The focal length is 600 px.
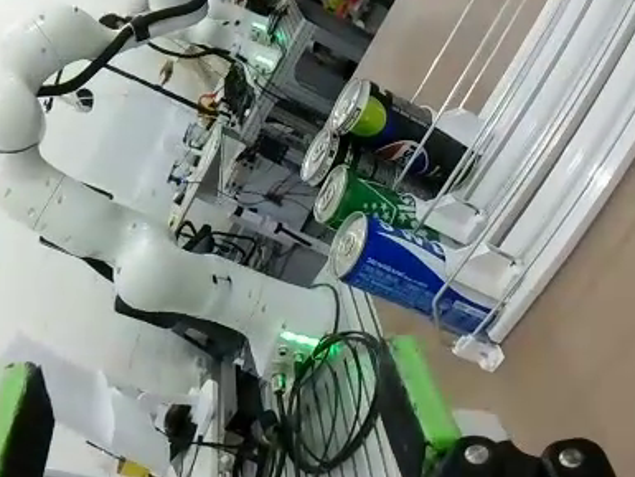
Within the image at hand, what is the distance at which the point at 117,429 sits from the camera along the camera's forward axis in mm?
1007

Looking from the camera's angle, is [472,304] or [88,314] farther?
[88,314]

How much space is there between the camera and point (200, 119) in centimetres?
282.1

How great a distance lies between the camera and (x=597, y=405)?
341 mm

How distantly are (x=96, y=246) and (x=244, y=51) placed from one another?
181.5 centimetres

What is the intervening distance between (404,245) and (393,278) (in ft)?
0.080

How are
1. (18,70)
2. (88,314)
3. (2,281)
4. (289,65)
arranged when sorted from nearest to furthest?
(18,70), (289,65), (2,281), (88,314)

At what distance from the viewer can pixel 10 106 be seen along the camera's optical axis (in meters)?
0.802

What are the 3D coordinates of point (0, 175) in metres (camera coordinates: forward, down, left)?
(0.842, -0.095, 0.492)

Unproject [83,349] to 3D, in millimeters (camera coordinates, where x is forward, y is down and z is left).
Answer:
(3082, 621, 1268)

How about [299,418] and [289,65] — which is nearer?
[299,418]

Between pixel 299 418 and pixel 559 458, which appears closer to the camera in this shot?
pixel 559 458

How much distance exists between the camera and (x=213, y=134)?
2629 mm

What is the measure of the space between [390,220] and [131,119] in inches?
96.90

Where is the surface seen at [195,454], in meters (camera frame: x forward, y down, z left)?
(1.196, 0.460, 0.247)

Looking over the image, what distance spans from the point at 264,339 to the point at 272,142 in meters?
1.885

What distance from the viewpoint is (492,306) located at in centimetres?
44.3

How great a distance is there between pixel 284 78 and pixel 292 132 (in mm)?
533

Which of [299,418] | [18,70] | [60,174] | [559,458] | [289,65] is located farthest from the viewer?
[289,65]

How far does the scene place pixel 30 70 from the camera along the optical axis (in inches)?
31.77

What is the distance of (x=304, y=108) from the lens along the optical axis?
2.832m

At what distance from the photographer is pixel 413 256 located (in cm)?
42.1

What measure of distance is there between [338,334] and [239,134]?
183.9 cm
